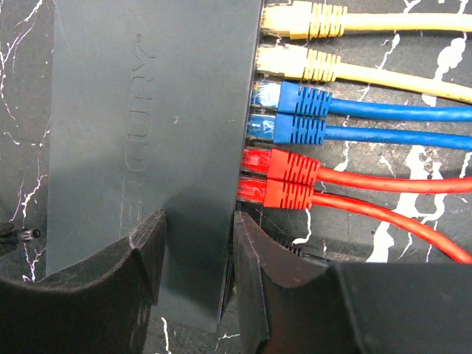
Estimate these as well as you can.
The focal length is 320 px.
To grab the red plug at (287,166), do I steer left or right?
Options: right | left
right
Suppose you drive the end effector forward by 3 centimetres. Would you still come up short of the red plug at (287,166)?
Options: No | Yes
No
